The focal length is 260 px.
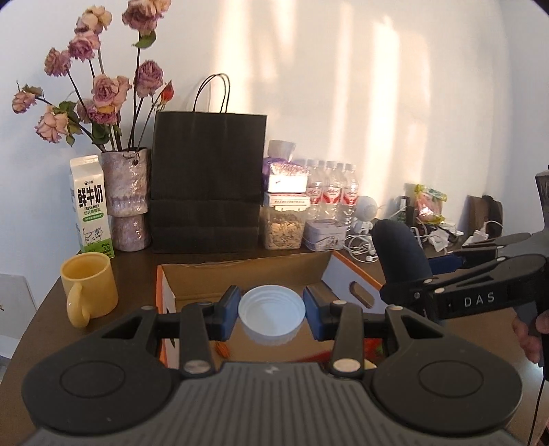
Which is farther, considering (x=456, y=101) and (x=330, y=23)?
(x=456, y=101)

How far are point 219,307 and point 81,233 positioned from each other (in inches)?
19.99

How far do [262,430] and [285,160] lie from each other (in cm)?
57.3

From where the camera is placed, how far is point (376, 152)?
30.54 inches

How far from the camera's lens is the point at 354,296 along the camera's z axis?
1.408 ft

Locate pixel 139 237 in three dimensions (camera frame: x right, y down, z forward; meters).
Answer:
(-0.322, 0.021, 0.561)

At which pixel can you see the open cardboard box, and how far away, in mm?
(247,280), 449 mm

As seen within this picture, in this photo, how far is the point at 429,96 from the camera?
2.481ft

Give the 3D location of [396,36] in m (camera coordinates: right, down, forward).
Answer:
(0.442, -0.687, 0.640)

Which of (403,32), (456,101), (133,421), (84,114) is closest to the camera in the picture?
(133,421)

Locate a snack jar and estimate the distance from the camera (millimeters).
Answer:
[282, 225], 633 millimeters

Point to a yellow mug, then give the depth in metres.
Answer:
(89,288), 0.307 metres

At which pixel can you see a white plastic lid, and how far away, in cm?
(271, 317), 14.2 cm

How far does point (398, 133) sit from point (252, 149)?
0.555m

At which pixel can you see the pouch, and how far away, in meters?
[430, 206], 0.884 meters

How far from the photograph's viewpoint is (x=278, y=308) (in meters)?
0.146

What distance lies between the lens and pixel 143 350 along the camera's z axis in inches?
2.46

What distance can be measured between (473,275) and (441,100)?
39.65 inches

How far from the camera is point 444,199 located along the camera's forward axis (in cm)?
90.3

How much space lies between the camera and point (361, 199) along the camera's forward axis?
2.539 feet

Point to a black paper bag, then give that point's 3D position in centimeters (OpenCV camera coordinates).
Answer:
(207, 181), at (-14.6, -10.6, 55.5)

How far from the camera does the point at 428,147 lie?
83.3cm

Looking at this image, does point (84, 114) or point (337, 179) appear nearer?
point (84, 114)
